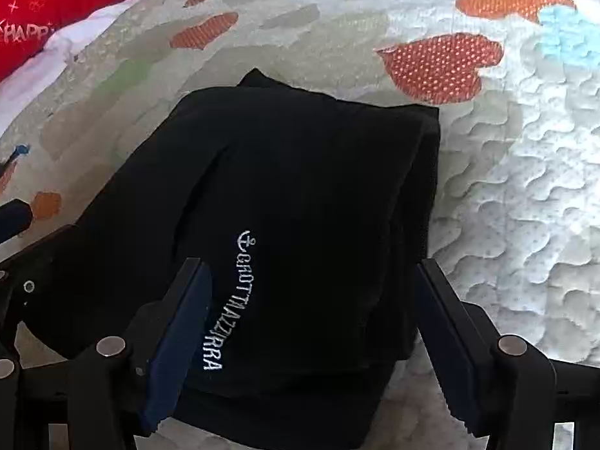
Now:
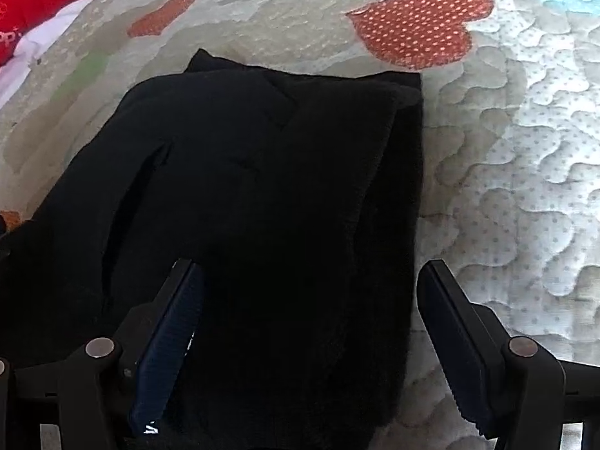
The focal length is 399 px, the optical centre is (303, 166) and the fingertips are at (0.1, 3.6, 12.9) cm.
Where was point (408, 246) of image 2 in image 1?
[423, 238]
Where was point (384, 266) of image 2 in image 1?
[405, 247]
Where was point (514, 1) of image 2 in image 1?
[520, 53]
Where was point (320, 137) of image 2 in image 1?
[366, 147]
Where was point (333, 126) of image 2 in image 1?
[376, 140]
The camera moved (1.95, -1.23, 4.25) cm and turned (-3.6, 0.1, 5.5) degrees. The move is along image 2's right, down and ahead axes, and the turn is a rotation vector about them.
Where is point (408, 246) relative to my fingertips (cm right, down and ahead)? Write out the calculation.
Match in image 1: (423, 238)
Lens distortion: small
Without the rotation = (423, 238) rotated by (3.6, -0.1, -5.5) degrees = (426, 201)
Shift in y = 201 - 246 = -45 px
Pixels from centre = 201 - 166 = 35 px
Depth = (focal length × move down - pixels from centre × move ahead) / shift = (399 × (-1.23) - 35 × 4.25) / (-45) = (-490.77 - 148.75) / (-45) = -639.52 / (-45) = 14.2 cm
Right of the camera ≈ 3.9 cm
Down from the camera ≈ 3.0 cm
Offset = (right, down, depth) - fingertips = (3.9, 3.0, 14.2) - (0.1, 3.6, 12.9) = (3.8, -0.6, 1.3) cm
Between the fingers? maybe
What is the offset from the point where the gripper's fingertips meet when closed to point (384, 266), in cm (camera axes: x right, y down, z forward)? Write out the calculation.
Match in image 1: (405, 247)
Lens distortion: small
Without the rotation = (405, 247) rotated by (3.6, -0.1, -5.5) degrees = (409, 211)
Shift in y = 211 - 266 = -55 px
Pixels from centre = 211 - 166 = 45 px
Depth = (focal length × move down - pixels from centre × move ahead) / shift = (399 × (-1.23) - 45 × 4.25) / (-55) = (-490.77 - 191.25) / (-55) = -682.02 / (-55) = 12.4 cm
Right of the camera = (x - centre x) × depth / focal length = (384 - 303) × 12.4 / 399 = 2.5 cm
Down from the camera = (y - centre y) × depth / focal length = (266 - 166) × 12.4 / 399 = 3.1 cm
Offset = (right, down, depth) - fingertips = (2.5, 3.1, 12.4) - (0.1, 3.6, 12.9) = (2.4, -0.5, -0.5) cm
Between the fingers? maybe
